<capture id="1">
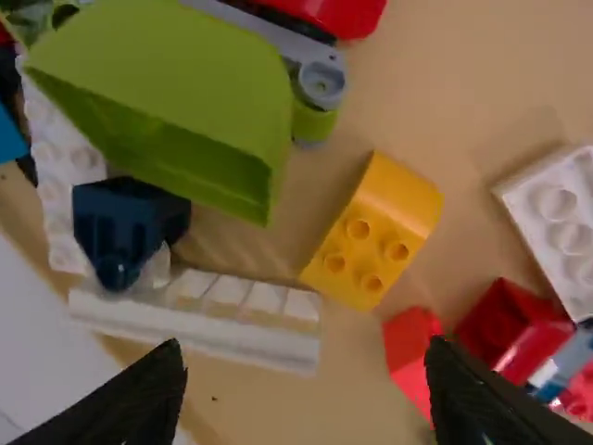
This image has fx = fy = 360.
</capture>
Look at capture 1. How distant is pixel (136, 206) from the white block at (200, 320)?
Approximately 1.8in.
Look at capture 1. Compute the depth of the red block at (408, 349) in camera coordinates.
Approximately 5.8in.
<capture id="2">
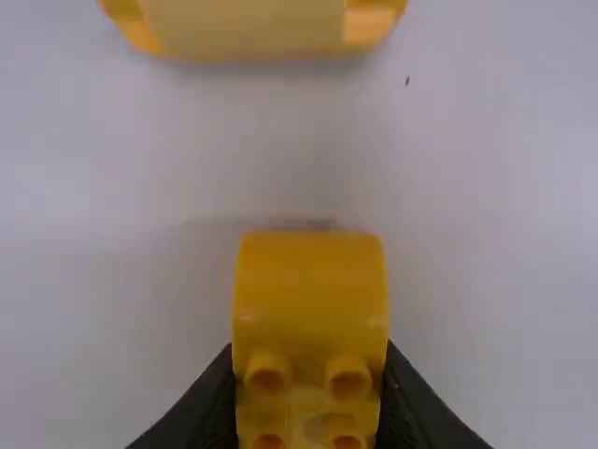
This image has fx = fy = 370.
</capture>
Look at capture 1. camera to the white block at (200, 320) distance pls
Approximately 5.2in.
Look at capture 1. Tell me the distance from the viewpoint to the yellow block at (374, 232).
Approximately 5.2in.
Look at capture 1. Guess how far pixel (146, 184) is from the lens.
Approximately 5.5in.
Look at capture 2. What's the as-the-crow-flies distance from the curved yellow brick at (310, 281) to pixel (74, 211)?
Approximately 2.7in.
